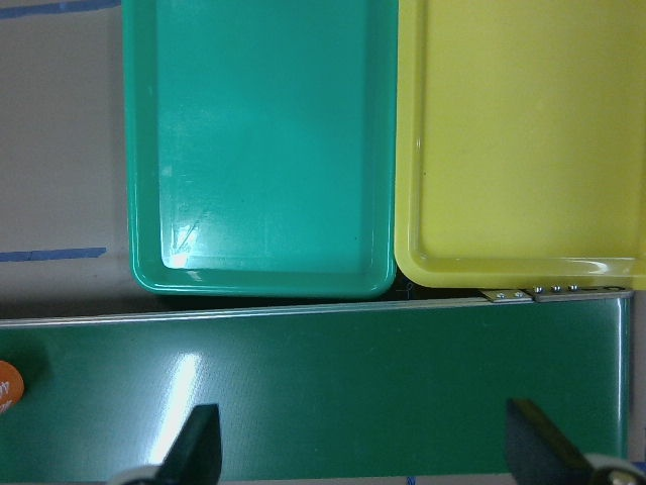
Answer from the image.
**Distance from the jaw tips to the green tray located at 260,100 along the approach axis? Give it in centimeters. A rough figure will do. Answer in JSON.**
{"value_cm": 30}

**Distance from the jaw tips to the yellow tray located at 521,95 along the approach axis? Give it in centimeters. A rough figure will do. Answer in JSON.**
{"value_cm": 29}

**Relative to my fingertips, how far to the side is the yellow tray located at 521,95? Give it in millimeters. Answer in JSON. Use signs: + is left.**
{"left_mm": -168}

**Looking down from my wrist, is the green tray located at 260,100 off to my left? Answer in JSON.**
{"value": true}

